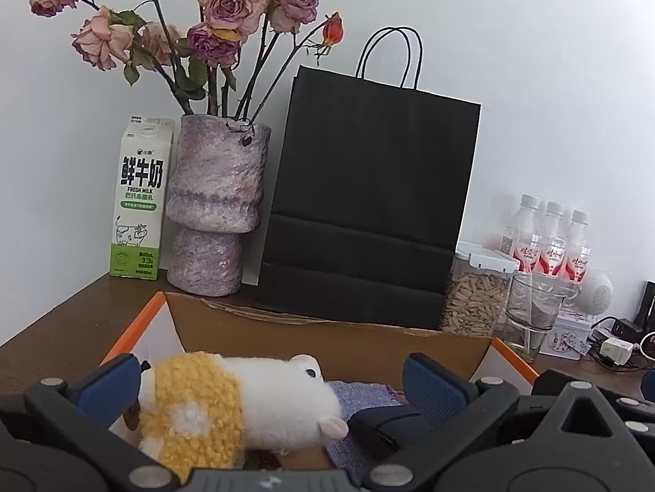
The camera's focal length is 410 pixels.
Operator: What is the length of the milk carton at (145, 150) at its widest or tallest, whichever is longer (millimeters)? A rough figure will do.
Robot: about 232 millimeters
